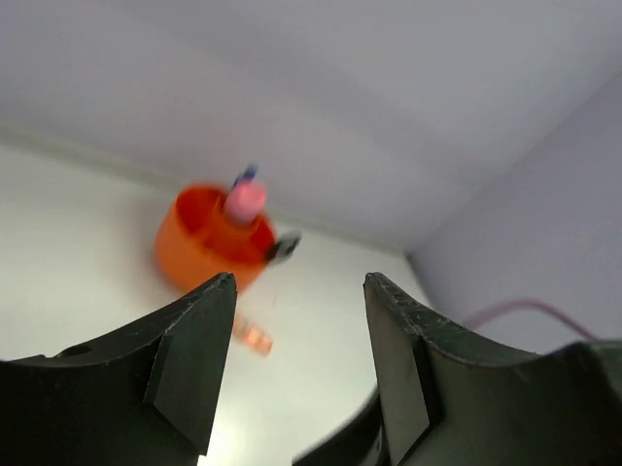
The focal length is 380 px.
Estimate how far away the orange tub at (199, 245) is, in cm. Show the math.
Actual size ≈ 13.4 cm
Edges: (165, 216), (259, 274)
Size in pixels = √((259 - 165)² + (274 - 216)²) = 110 px
Depth = focal length × actual size / size in pixels = 380 × 13.4 / 110 = 46.3 cm
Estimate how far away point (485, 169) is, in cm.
85.3
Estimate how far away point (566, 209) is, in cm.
76.4
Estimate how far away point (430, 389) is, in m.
0.068
